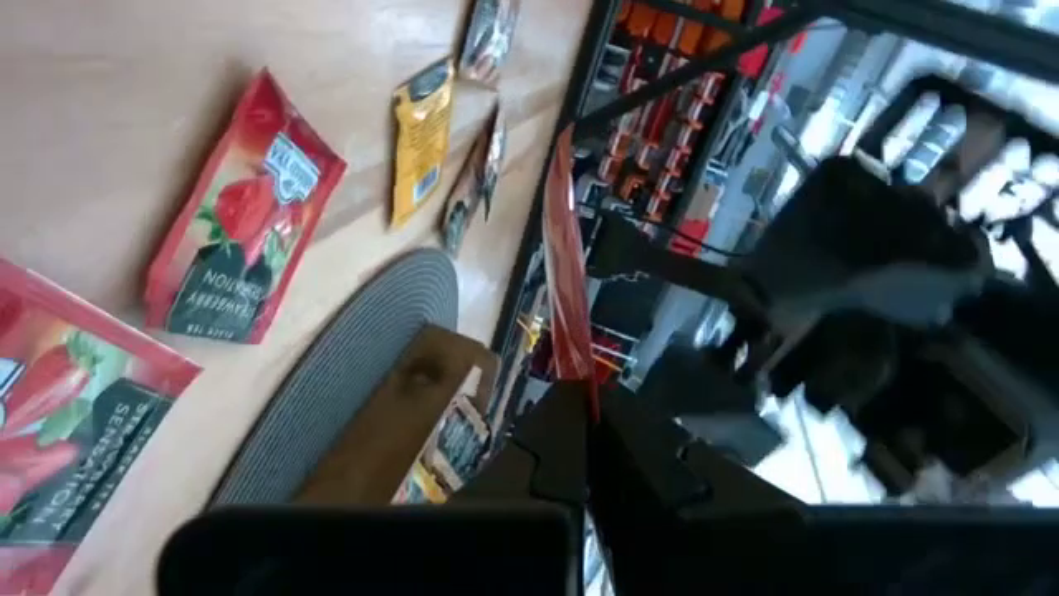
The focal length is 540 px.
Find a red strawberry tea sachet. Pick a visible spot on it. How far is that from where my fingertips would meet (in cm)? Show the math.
Where the fingertips would meet: at (583, 391), depth ≈ 10.9 cm
Red strawberry tea sachet: at (237, 240), depth ≈ 16.0 cm
Ahead = object depth - fingertip depth = 16.0 - 10.9 = 5.1 cm
Right of the fingertips ≈ -9.9 cm
Down from the fingertips ≈ -3.6 cm
Total distance = sqrt(ahead^2 + right^2 + down^2) = sqrt(5.1^2 + (-9.9)^2 + (-3.6)^2) = 11.7 cm
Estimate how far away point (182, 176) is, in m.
0.138
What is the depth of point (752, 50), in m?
0.581
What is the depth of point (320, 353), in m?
0.254
